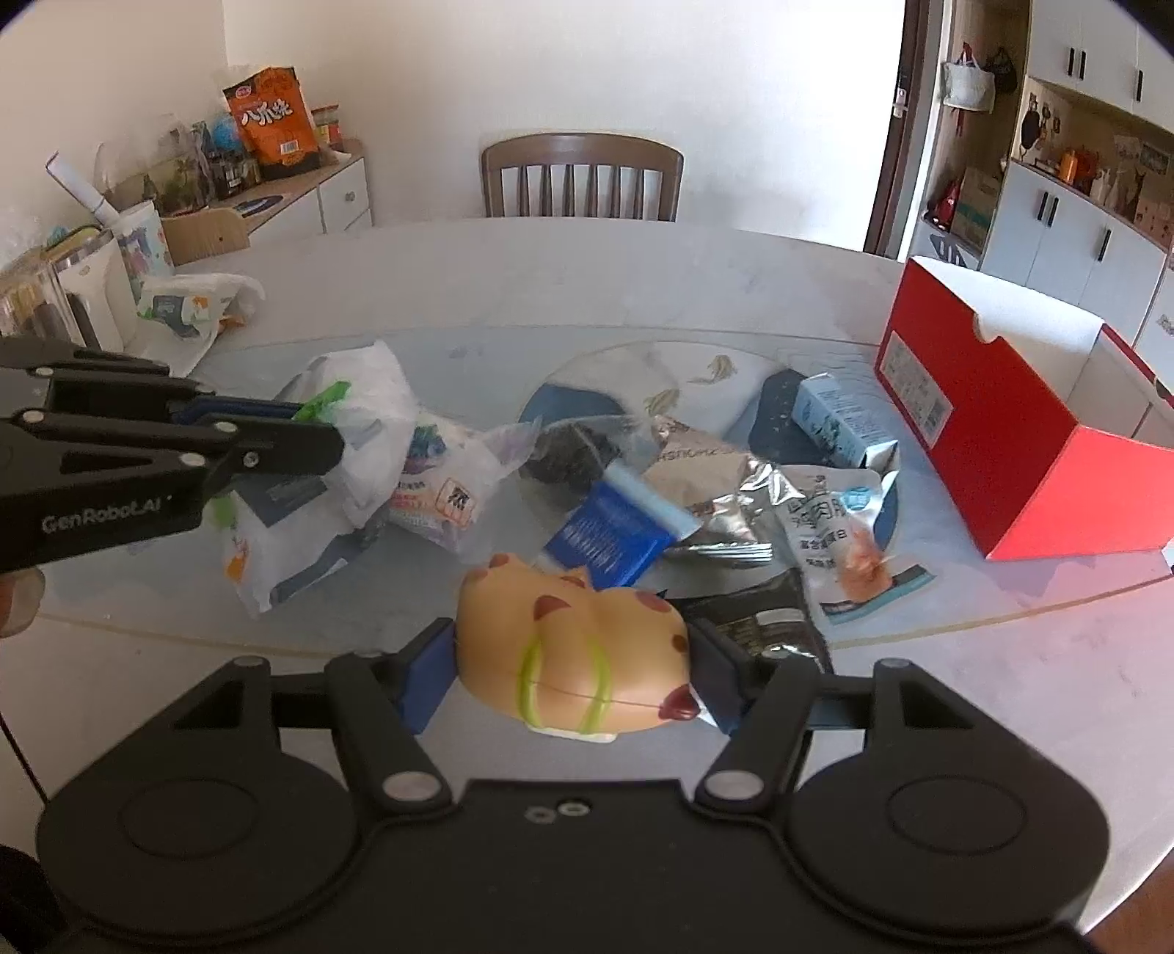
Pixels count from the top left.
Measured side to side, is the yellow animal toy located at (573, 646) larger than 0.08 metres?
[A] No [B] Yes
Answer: A
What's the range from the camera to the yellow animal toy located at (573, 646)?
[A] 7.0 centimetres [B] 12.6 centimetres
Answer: B
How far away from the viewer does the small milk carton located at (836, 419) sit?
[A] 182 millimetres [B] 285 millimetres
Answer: B
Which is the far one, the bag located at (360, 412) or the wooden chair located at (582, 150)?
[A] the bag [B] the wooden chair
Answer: B
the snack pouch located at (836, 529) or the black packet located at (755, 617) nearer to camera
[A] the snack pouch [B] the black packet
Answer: B
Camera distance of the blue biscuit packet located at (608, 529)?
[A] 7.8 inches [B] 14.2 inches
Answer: A
